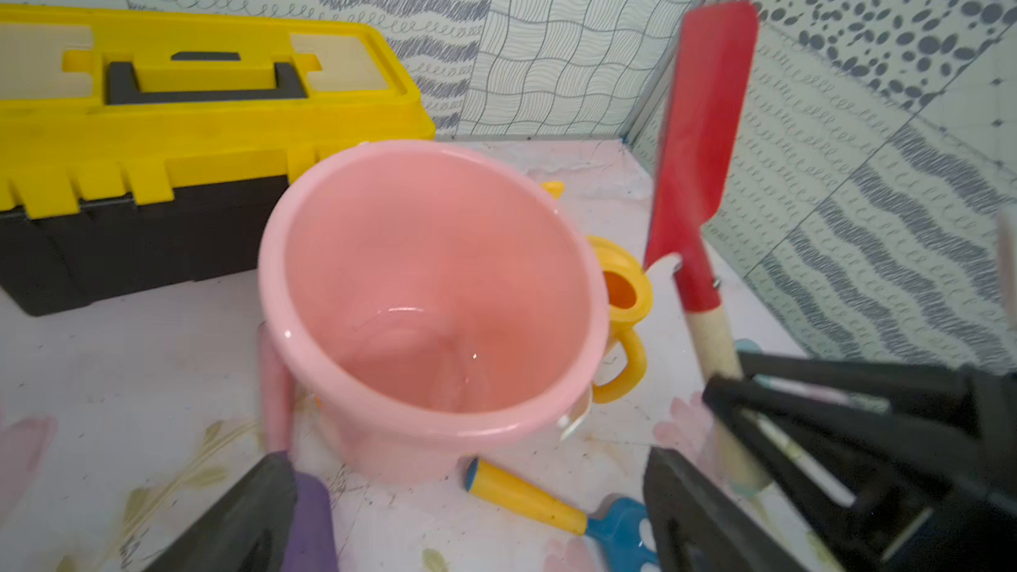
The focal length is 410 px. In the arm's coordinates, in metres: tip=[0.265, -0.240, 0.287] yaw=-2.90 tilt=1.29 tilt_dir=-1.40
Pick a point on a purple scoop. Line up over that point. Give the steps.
Purple scoop: pixel (309, 546)
Where the gripper would land: below the image
Gap right in the image ≈ -0.050 m
Gap up in the image ≈ 0.039 m
Image right, in the arm's axes = (cos(yaw), sin(yaw)) = (cos(-2.90), sin(-2.90)) = (-0.971, -0.239)
Image up, in the arm's axes = (-sin(yaw), cos(yaw)) = (0.239, -0.971)
Move = gap right × image right + gap up × image up = -0.050 × (-0.971, -0.239) + 0.039 × (0.239, -0.971) = (0.058, -0.026) m
Goal = tip + move = (0.265, -0.240) + (0.058, -0.026) = (0.323, -0.266) m
Distance to move = √(0.058² + (-0.026)²) = 0.064 m
Lined up already (within 0.02 m)? 0.064 ≥ 0.02, so no
